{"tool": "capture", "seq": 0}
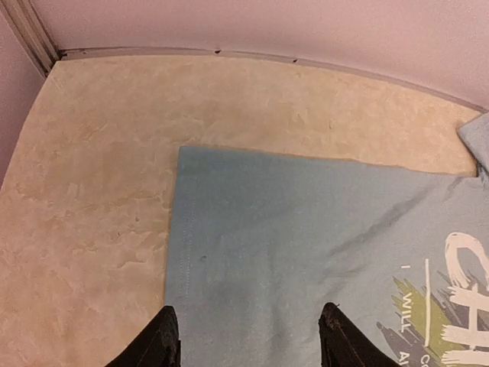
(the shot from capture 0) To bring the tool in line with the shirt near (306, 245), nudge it right.
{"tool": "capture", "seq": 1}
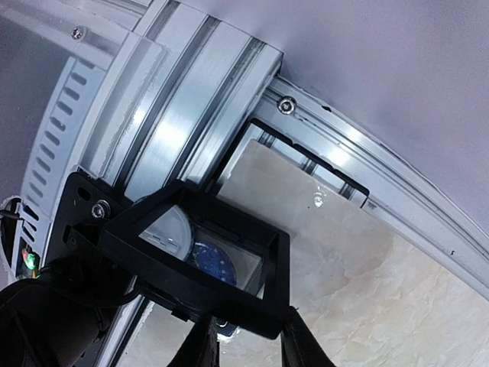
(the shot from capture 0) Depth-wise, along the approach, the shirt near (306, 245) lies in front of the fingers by 12.8 centimetres.
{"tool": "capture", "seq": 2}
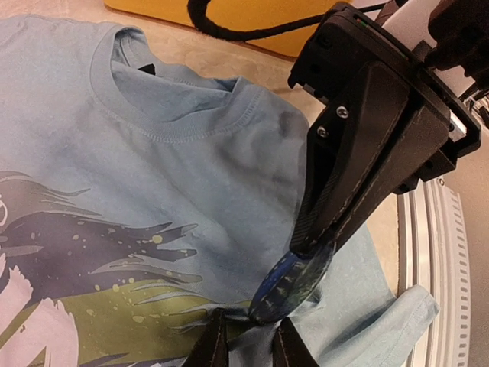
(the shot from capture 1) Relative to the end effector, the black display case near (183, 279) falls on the left.
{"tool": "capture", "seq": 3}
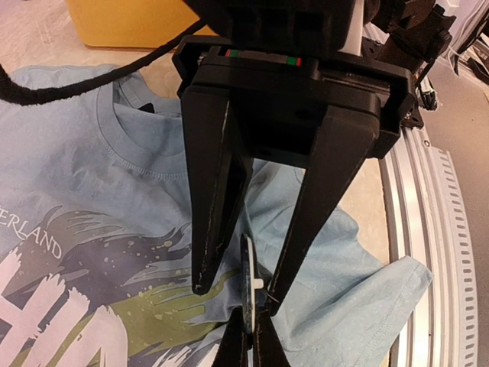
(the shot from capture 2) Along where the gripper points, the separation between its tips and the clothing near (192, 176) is 10.5 centimetres.
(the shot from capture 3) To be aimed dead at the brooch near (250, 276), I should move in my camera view up.
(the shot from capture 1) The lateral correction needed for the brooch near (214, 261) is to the left.
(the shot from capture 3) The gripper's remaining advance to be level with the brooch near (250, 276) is 1.0 centimetres.
